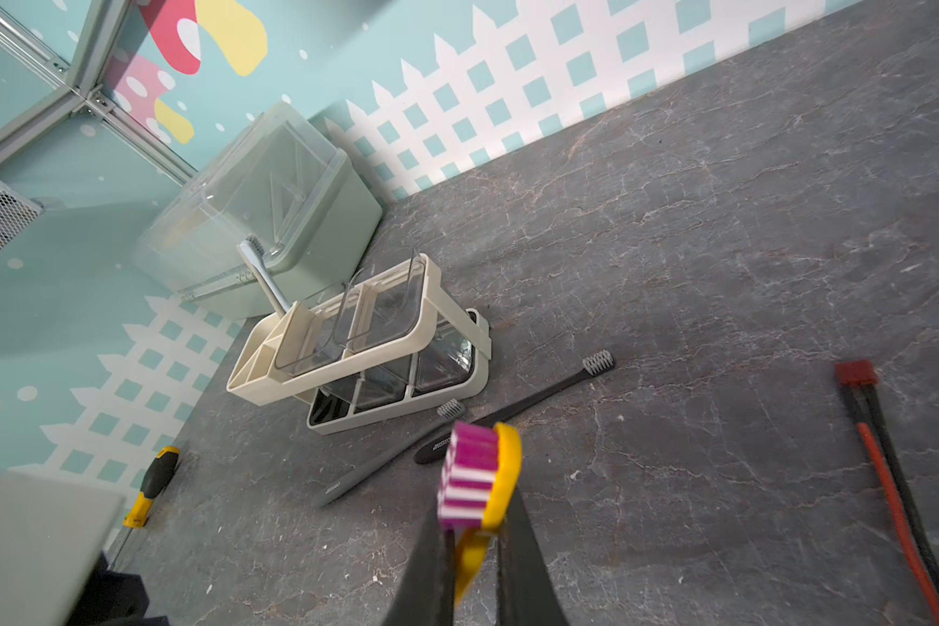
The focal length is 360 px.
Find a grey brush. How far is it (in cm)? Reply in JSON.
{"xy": [250, 249], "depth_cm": 32.9}
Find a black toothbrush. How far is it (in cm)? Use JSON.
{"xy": [598, 362], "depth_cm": 26.6}
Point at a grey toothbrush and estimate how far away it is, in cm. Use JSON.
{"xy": [330, 493], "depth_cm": 35.4}
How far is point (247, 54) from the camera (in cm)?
55.9
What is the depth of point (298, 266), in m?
0.511
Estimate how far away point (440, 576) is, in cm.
6.7
